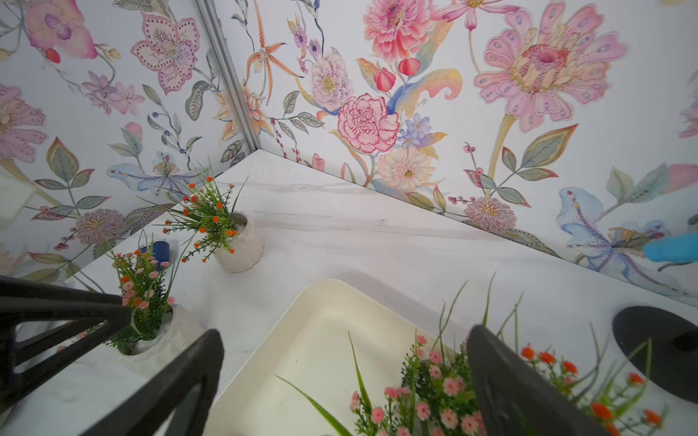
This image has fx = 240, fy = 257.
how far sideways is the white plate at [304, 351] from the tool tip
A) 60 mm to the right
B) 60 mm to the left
B)
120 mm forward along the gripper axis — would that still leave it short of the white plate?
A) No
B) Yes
B)
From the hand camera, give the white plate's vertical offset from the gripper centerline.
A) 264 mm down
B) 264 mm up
A)
